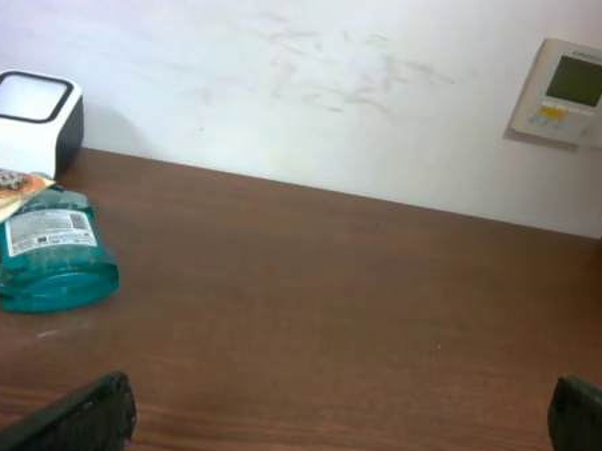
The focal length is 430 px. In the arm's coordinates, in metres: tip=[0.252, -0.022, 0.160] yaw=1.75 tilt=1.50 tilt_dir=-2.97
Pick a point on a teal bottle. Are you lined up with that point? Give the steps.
Teal bottle: pixel (58, 270)
Going straight down, the gripper lands: below the picture
Gap right in the picture ≈ -0.180 m
Gap up in the picture ≈ 0.191 m
Picture right, in the arm's axes = (cos(yaw), sin(yaw)) = (cos(1.75), sin(1.75)) = (-0.178, 0.984)
Picture up, in the arm's axes = (-sin(yaw), cos(yaw)) = (-0.984, -0.178)
Move = gap right × picture right + gap up × picture up = -0.180 × (-0.178, 0.984) + 0.191 × (-0.984, -0.178) = (-0.156, -0.211) m
Target = tip + move = (0.252, -0.022) + (-0.156, -0.211) = (0.096, -0.233) m
Length of the move = √((-0.156)² + (-0.211)²) = 0.262 m
Lined up (within 0.02 m)? 0.262 ≥ 0.02, so no
